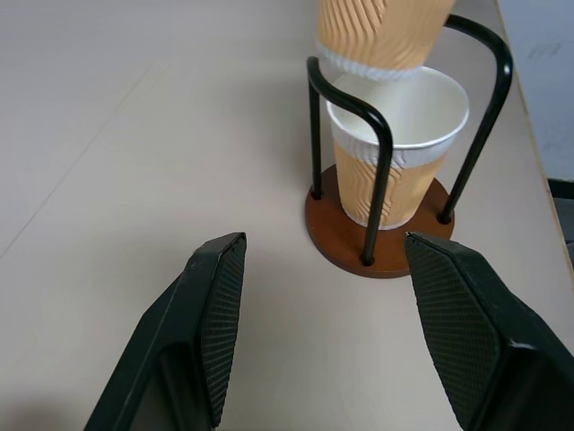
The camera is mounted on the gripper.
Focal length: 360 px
deeper object, point (412, 101) vs point (199, 258): Point (412, 101)
depth of point (381, 233): 24.1 cm
more distant: point (123, 128) or point (523, 149): Point (123, 128)
point (381, 233) to point (412, 101) straight line: 8.7 cm
lens-to-point (516, 172) distance: 27.5 cm
range to point (413, 229): 24.2 cm
